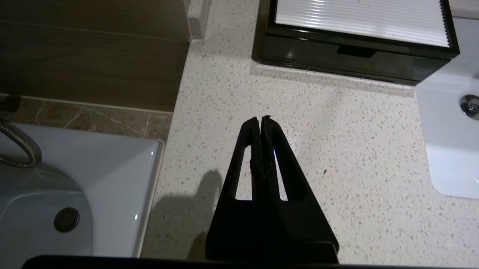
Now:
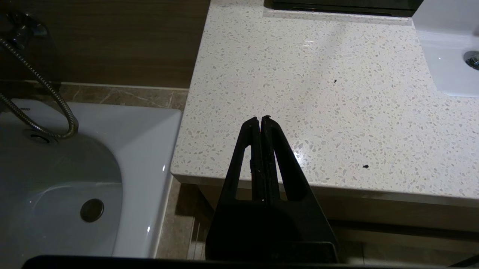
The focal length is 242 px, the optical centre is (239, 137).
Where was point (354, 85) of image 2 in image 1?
[345, 178]
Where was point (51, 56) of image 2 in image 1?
[4, 74]
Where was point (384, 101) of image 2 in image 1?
[374, 201]
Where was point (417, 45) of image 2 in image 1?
[418, 125]
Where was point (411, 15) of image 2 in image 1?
[414, 85]
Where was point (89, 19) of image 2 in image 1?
[45, 47]
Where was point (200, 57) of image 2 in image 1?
[173, 129]
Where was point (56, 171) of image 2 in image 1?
[20, 197]
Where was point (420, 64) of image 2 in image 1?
[417, 151]
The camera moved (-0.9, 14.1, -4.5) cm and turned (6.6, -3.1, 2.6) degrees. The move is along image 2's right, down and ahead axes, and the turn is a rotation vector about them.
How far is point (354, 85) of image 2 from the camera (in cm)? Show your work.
Match in image 1: (345, 178)
Lens distortion: small
Corrected for the turn = (345, 178) rotated by (-6.6, 3.1, -2.6) degrees = (367, 203)
Shift in y = 203 - 85 = 118 px
Pixels from centre = 203 - 137 = 66 px
Depth = (focal length · move down - pixels from centre · move ahead) / shift = (242 · 14.1 - 66 · (-4.5)) / 118 = (3412.2 - (-297)) / 118 = 3709.2 / 118 = 31.4 cm
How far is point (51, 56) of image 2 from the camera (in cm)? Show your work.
Match in image 1: (4, 74)
Lens distortion: small
Corrected for the turn = (4, 74) rotated by (-6.6, 3.1, -2.6) degrees = (31, 115)
Shift in y = 115 - 56 = 59 px
Pixels from centre = 115 - 137 = -22 px
Depth = (focal length · move down - pixels from centre · move ahead) / shift = (242 · 14.1 - (-22) · (-4.5)) / 59 = (3412.2 - 99) / 59 = 3313.2 / 59 = 56.2 cm
